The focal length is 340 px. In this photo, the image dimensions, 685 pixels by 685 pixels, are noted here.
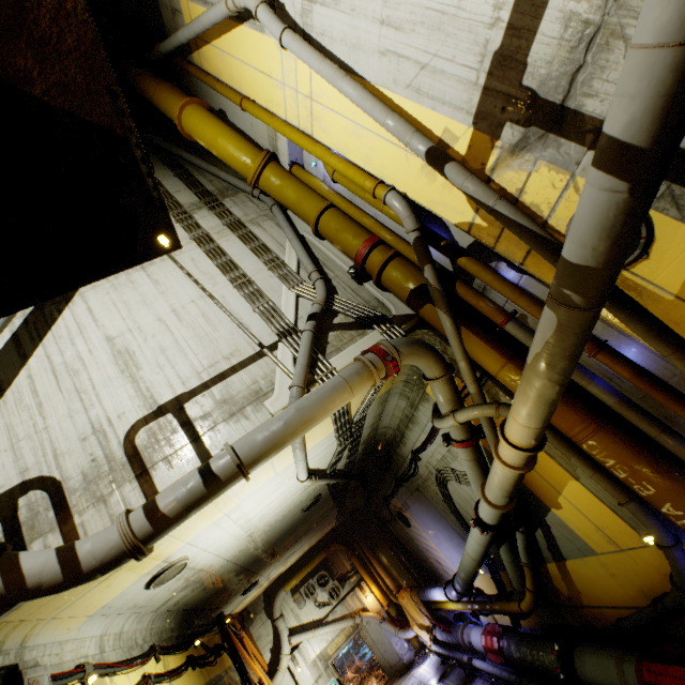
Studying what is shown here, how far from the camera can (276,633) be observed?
17.9m

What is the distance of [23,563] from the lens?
3.87 metres

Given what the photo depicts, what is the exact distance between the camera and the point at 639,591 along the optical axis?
20.3 feet

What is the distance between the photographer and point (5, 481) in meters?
5.02

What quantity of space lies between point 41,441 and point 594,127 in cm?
844

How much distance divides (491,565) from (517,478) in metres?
6.70

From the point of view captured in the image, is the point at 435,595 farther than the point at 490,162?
Yes

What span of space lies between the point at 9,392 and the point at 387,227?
24.9ft

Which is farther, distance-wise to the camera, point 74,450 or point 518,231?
point 74,450

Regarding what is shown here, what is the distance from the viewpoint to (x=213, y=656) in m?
11.2

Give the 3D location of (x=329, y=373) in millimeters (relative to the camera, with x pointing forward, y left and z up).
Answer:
(6215, 243, -554)

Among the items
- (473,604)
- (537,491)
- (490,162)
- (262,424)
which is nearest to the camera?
(490,162)

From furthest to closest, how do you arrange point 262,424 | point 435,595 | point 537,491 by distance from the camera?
point 435,595
point 537,491
point 262,424

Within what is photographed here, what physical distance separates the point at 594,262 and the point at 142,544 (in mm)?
5811

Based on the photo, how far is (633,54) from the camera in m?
2.27

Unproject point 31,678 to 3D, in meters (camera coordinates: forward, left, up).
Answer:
(4.51, 4.10, -4.42)

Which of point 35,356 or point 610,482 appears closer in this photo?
point 610,482

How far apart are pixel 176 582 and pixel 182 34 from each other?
1252 centimetres

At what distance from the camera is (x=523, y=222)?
4125mm

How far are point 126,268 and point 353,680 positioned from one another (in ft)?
96.0

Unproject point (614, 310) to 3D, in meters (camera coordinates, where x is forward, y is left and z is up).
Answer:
(3.80, -3.02, 0.35)

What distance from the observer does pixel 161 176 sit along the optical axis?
10.2 meters

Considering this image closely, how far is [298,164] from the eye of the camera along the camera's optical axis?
8.39m
